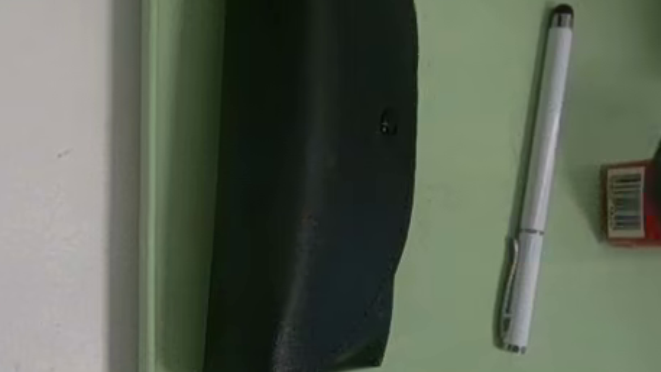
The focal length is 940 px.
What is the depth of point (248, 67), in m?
0.285
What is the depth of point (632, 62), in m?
0.396
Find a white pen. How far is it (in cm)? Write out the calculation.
Location: (541, 168)
Endpoints: (511, 351), (564, 5)
Size in the image = sqrt((564 - 511)**2 + (351 - 5)**2) = 350 px
Physical size ~ 13.8 cm
Distance from the camera = focal length * physical size / size in the image = 940 * 13.8 / 350 = 37.1 cm
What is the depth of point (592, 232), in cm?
38.4
